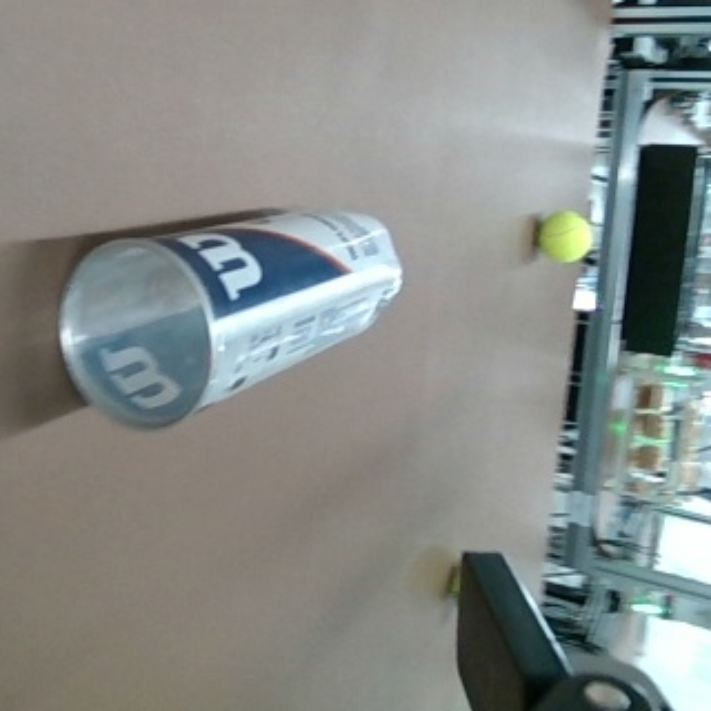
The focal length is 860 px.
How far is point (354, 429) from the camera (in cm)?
65.8
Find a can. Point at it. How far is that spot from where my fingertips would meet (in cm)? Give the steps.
Where the fingertips would meet: pixel (206, 599), depth: about 16.4 cm
Can: pixel (176, 321), depth: about 34.2 cm
Ahead = object depth - fingertip depth = 34.2 - 16.4 = 17.8 cm
Right of the fingertips: about -2.3 cm
Down from the fingertips: about -4.4 cm
Straight-line distance = sqrt(ahead^2 + right^2 + down^2) = sqrt(17.8^2 + (-2.3)^2 + (-4.4)^2) = 18.5 cm
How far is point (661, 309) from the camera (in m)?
2.00
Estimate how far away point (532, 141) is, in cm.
105.6
